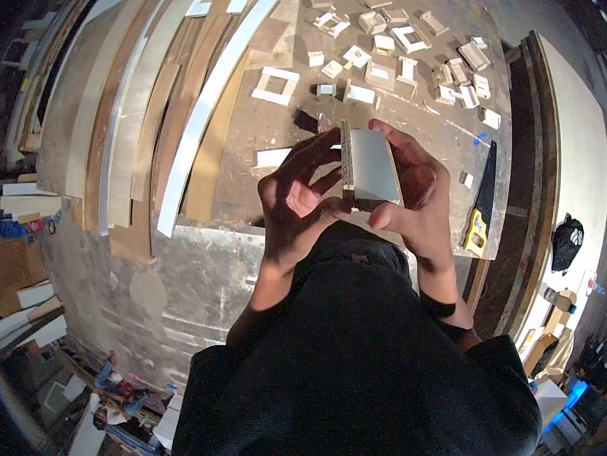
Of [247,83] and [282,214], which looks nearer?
[282,214]

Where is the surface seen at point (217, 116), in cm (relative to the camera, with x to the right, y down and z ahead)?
(-25.4, -32.2, 59.7)

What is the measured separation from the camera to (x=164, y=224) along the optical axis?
631 millimetres

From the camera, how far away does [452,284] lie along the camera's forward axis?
234mm

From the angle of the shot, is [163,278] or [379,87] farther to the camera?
[163,278]

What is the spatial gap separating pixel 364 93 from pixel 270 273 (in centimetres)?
57.4

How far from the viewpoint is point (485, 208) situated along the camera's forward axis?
23.75 inches

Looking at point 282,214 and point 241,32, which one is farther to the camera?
point 241,32

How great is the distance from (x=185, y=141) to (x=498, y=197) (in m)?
1.022

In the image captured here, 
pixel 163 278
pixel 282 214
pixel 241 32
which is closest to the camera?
pixel 282 214

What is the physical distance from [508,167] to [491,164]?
9.3cm

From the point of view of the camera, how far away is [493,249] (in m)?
0.630

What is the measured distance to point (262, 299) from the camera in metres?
0.295

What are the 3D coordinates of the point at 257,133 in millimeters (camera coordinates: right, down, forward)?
(-133, -267, 618)

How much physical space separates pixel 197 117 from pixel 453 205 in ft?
2.673

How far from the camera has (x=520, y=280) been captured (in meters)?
0.798

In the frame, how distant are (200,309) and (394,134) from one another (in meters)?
1.598

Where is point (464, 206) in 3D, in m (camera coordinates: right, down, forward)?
(0.512, -0.067, 0.617)

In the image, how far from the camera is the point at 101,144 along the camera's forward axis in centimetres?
55.0

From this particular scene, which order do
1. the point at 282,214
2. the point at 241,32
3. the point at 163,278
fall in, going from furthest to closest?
1. the point at 163,278
2. the point at 241,32
3. the point at 282,214

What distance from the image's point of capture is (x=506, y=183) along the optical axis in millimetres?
580

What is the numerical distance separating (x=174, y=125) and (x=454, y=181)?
2.885ft

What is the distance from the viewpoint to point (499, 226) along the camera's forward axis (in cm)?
61.7
